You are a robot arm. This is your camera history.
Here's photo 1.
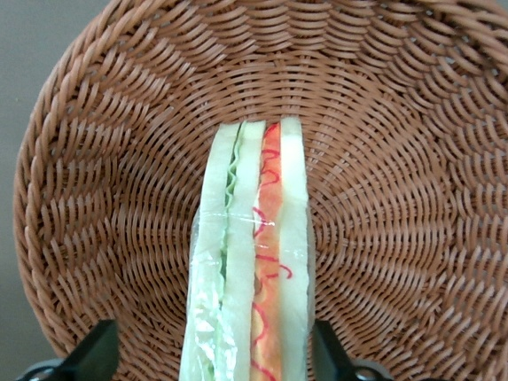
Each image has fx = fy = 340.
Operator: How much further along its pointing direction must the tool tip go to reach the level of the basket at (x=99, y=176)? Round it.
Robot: Roughly 6 centimeters.
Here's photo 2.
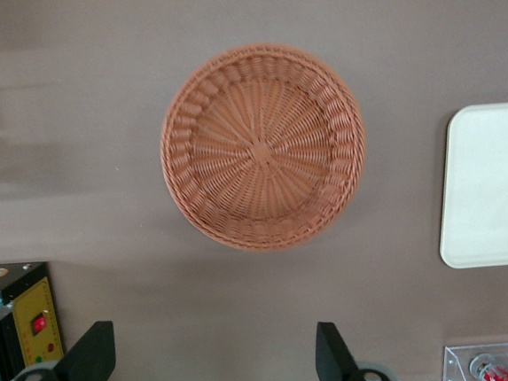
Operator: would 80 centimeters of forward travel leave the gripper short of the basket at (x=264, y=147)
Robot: nope
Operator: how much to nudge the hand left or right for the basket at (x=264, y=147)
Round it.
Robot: Should be 5 centimeters right.
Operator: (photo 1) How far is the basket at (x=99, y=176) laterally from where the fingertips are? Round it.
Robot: Probably 7 centimeters left.
